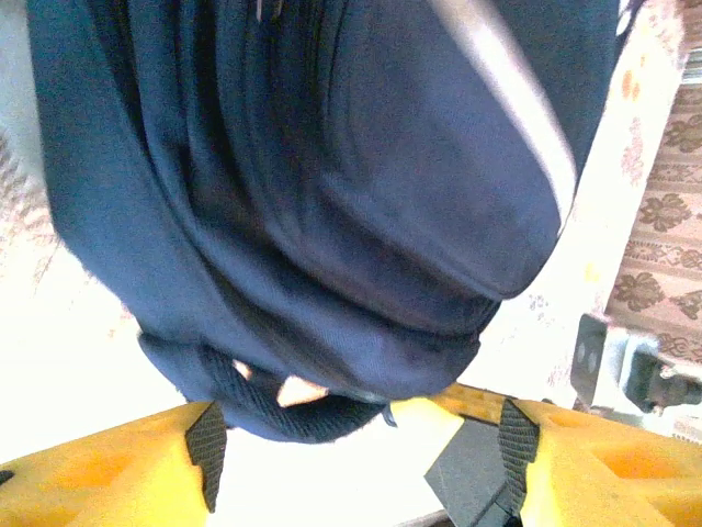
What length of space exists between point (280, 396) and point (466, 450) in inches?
3.68

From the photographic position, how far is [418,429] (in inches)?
8.22

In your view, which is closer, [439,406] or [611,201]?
[439,406]

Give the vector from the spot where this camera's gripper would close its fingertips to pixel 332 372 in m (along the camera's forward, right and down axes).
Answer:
(0.069, -0.010, 0.007)

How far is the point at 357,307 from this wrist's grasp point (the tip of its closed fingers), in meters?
0.066

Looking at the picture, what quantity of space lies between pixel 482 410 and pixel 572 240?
375 mm

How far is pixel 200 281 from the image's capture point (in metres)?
0.136

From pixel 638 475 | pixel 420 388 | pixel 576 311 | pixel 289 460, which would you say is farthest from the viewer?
pixel 576 311

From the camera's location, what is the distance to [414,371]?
0.178 m

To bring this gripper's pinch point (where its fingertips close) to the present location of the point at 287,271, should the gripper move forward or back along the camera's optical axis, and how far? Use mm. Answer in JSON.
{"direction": "forward", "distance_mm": 51}

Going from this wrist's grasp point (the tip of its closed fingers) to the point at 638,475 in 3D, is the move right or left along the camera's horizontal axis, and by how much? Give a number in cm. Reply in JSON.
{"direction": "right", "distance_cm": 4.5}

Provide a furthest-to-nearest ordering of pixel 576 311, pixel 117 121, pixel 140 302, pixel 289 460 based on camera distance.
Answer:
pixel 576 311, pixel 289 460, pixel 140 302, pixel 117 121

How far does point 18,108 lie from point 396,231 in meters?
0.139

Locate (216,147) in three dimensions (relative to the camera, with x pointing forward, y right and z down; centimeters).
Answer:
(13.1, -4.2, -3.6)

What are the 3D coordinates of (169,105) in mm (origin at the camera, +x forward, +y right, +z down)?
(126, -55, -47)

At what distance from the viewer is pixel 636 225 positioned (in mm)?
738

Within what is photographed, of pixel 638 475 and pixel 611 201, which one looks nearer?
pixel 638 475

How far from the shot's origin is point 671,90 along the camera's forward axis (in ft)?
2.153

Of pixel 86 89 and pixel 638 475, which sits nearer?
pixel 638 475

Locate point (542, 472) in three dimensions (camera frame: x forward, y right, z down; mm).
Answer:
(74, 33, 36)

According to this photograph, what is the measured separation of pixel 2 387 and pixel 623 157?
26.71 inches

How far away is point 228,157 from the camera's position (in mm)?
133

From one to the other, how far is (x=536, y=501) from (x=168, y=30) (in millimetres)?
148

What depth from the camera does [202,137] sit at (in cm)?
12.8

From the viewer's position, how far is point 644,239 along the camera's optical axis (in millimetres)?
725

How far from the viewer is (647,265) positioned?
711 mm

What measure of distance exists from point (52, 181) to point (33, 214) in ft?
0.085
